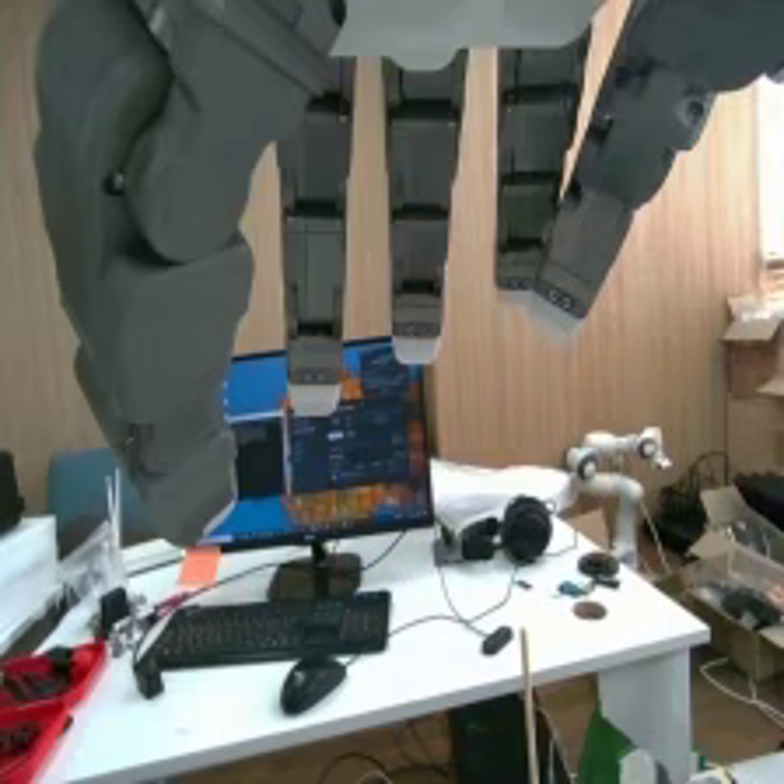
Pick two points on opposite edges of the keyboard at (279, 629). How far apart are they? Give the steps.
Real size ≈ 43.5 cm
Edge pixels: (158, 640), (388, 621)
Apparent size = √((388 − 158)² + (640 − 621)²) = 231 px
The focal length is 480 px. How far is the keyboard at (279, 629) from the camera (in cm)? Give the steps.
Depth = focal length × real size / apparent size = 480 × 43.5 / 231 = 90.4 cm
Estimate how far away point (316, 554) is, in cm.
112.9
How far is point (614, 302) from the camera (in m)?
2.88
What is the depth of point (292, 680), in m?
0.72
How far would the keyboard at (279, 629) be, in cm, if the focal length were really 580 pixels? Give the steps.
Depth = focal length × real size / apparent size = 580 × 43.5 / 231 = 109.2 cm
